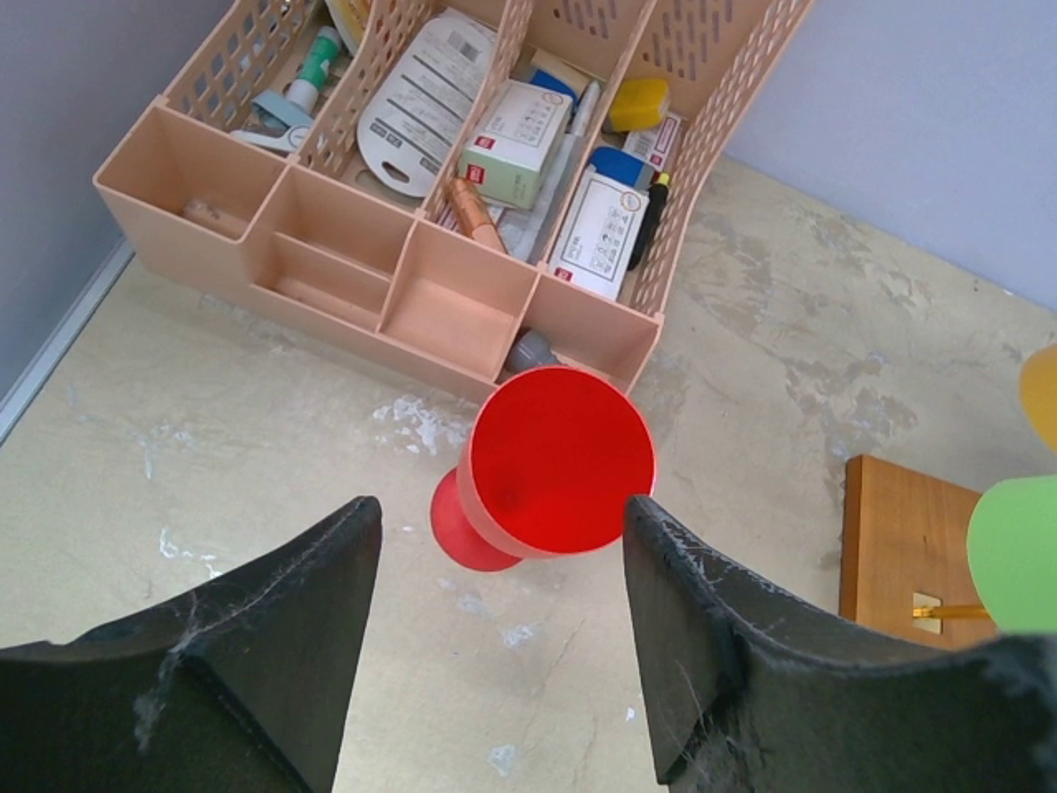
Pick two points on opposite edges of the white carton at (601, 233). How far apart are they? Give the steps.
Physical size ≈ 5.2 cm
Endpoints: (565, 219), (631, 245)
Size in the image = √((631 − 565)² + (245 − 219)²) = 71 px
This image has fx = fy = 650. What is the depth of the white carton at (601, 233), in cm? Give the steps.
Distance = focal length × physical size / size in the image = 650 × 5.2 / 71 = 47.6 cm
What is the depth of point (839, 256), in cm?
58.2
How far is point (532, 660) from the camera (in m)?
0.40
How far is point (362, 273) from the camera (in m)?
0.39
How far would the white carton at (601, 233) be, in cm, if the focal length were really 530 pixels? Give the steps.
Distance = focal length × physical size / size in the image = 530 × 5.2 / 71 = 38.8 cm
